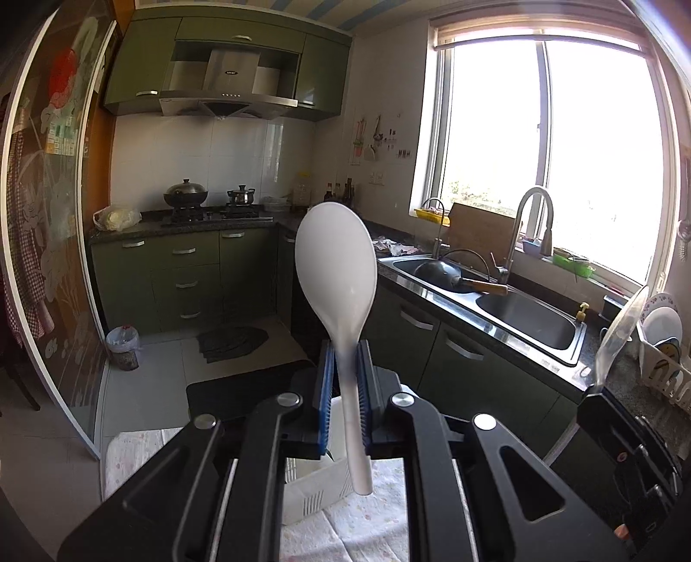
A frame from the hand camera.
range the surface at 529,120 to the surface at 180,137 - 2.29 m
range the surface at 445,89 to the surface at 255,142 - 1.52 m
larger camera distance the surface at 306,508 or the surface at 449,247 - the surface at 449,247
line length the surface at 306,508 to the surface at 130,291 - 1.71 m
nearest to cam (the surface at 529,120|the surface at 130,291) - the surface at 529,120
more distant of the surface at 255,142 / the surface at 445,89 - the surface at 255,142
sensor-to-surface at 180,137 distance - 1.53 m
